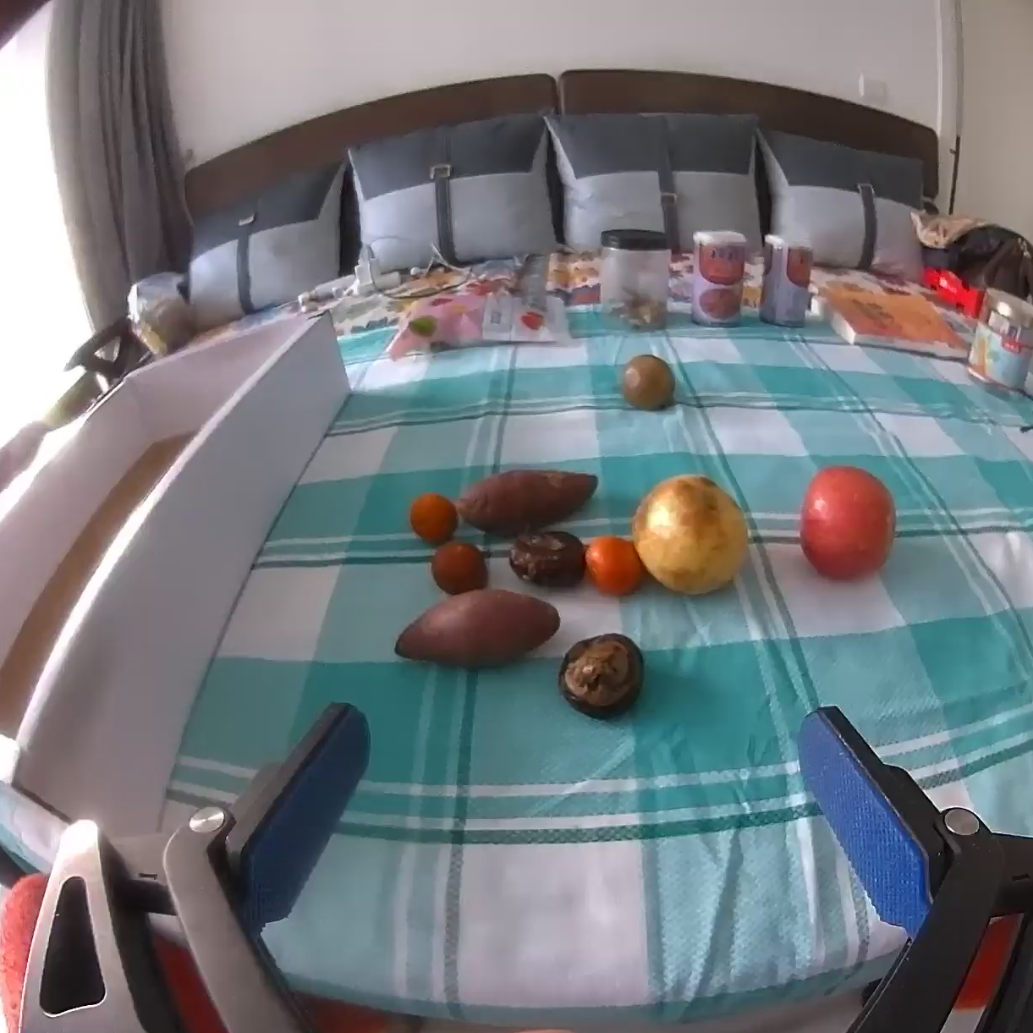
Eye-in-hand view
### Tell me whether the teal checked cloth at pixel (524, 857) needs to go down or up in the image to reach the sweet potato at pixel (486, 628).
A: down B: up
B

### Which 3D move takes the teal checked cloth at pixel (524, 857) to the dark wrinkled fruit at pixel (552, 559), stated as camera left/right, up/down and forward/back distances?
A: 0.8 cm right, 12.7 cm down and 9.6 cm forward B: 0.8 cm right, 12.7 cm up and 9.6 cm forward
B

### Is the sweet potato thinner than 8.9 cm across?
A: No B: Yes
B

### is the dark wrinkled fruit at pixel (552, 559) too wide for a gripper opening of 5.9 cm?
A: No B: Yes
A

